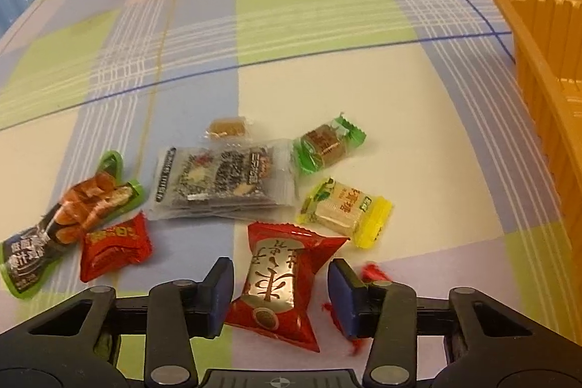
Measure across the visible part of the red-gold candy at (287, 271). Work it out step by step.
True size ≈ 5.0 cm
Endpoints: (271, 337), (299, 227)
Apparent size = √((299 − 271)² + (337 − 227)²) = 114 px
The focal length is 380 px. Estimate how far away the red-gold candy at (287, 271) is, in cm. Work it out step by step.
Distance from the camera = focal length × true size / apparent size = 380 × 5.0 / 114 = 16.7 cm
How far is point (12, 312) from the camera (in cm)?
19.4
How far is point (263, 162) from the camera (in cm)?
20.4
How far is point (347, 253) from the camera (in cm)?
18.6
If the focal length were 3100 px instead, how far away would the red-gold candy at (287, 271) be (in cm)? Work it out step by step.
Distance from the camera = focal length × true size / apparent size = 3100 × 5.0 / 114 = 136.0 cm
